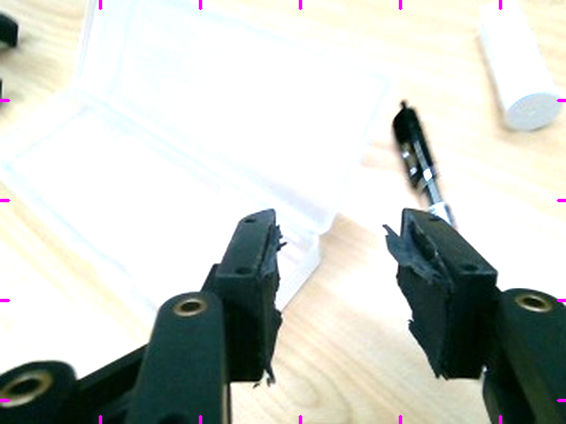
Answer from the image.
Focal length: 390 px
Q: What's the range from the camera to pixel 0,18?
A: 327 millimetres
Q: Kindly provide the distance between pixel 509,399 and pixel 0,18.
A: 422 millimetres
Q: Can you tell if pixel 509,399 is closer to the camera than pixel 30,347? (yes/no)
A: yes
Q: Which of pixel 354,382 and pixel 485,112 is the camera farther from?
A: pixel 485,112
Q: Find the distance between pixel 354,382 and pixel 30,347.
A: 150 millimetres
